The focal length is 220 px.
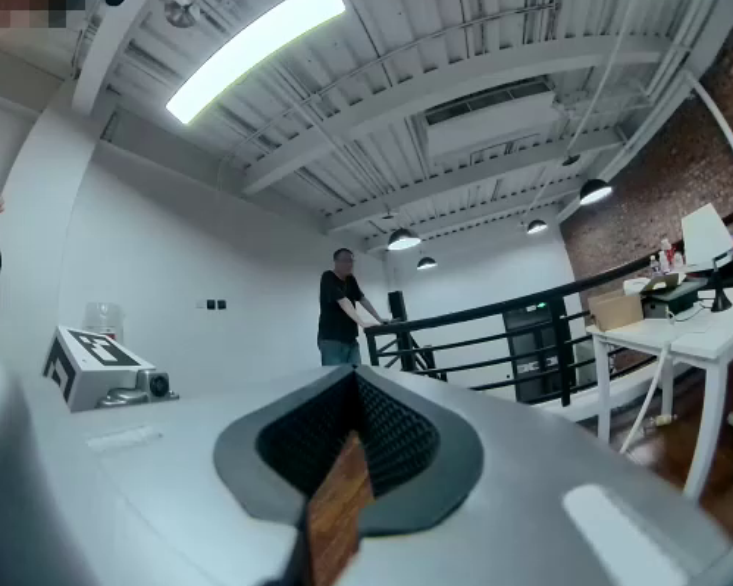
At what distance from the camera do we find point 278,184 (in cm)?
274.5

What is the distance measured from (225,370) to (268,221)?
1904 millimetres

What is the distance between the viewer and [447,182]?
10.281 ft

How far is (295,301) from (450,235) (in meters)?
5.294

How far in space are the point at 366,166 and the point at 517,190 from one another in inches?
148.08

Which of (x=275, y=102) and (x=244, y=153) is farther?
(x=244, y=153)

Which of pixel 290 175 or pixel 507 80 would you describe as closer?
pixel 507 80

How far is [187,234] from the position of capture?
5.610ft

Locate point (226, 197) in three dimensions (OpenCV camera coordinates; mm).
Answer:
(-1601, -1047, 2113)

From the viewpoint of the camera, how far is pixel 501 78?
117.6cm

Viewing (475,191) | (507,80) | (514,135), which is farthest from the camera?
(475,191)

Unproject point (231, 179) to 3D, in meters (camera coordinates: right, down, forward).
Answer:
(-1.600, -1.287, 2.134)

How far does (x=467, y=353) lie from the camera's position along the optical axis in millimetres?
6331

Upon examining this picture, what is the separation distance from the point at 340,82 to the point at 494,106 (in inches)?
58.39

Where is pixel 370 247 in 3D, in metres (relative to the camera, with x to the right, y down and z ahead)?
(0.118, -1.187, 5.706)

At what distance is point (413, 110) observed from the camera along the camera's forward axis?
1.529m

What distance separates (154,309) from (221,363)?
2.656 ft

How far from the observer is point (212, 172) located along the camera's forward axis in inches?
74.92

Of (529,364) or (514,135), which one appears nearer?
(514,135)

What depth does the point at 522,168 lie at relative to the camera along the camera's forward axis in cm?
266.0

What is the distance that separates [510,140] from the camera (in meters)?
1.995

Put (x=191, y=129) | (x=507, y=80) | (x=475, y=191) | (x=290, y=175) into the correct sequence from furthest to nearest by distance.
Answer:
(x=475, y=191)
(x=290, y=175)
(x=191, y=129)
(x=507, y=80)

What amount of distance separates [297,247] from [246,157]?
1479 mm
